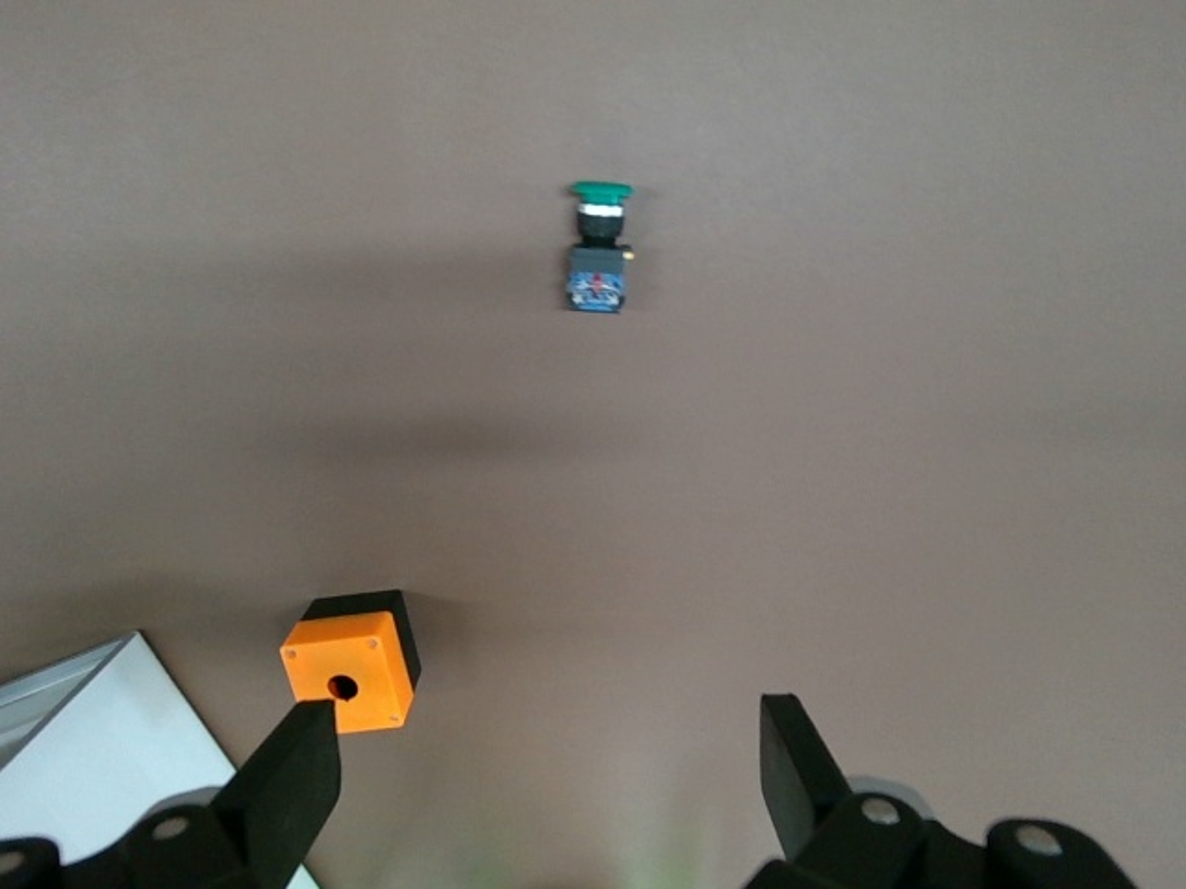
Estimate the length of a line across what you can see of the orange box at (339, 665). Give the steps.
Actual span ~ 9.3 cm
Endpoints: (286, 671), (417, 657)
Span in the image = sqrt((417 - 286)**2 + (671 - 657)**2) = 132 px
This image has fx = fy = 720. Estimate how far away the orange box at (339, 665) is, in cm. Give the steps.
Distance from the camera = focal length * actual span / span in the image = 720 * 9.3 / 132 = 50.7 cm
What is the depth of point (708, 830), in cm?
63.7
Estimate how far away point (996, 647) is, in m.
0.570
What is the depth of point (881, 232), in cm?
46.2
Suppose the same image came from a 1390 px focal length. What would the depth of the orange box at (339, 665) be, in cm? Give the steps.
Distance from the camera = focal length * actual span / span in the image = 1390 * 9.3 / 132 = 97.9 cm
